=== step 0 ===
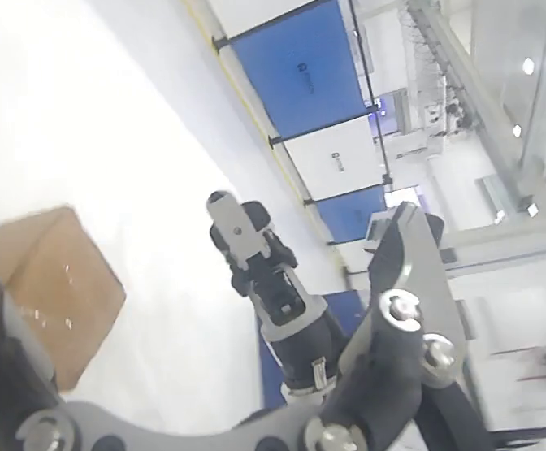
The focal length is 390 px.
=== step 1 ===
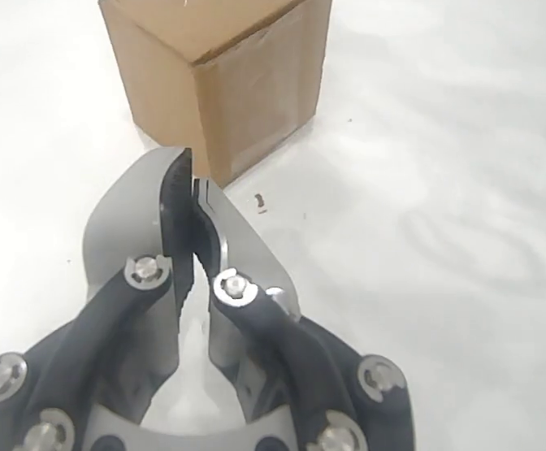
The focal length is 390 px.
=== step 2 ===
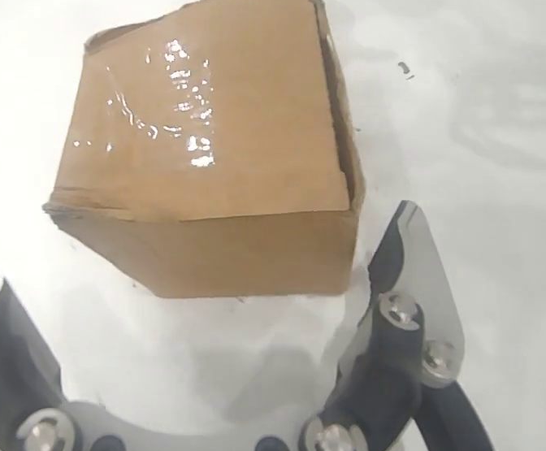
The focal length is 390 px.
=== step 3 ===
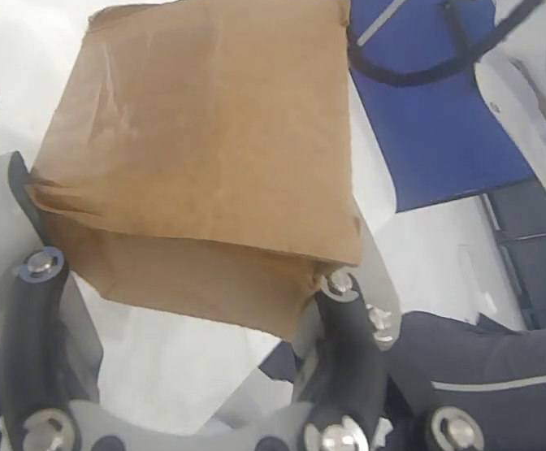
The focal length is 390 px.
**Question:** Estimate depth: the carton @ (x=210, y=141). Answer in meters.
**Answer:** 0.094 m

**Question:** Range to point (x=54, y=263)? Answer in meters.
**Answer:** 0.083 m

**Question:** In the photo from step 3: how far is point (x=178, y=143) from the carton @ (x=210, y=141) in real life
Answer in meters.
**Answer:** 0.008 m

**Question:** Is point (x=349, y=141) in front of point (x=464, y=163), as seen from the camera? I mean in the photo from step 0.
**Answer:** yep

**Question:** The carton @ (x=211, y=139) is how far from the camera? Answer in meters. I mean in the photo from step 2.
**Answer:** 0.099 m

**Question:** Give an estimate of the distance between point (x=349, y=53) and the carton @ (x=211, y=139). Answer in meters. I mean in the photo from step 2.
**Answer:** 0.144 m

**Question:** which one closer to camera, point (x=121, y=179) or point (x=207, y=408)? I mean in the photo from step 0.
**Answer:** point (x=121, y=179)

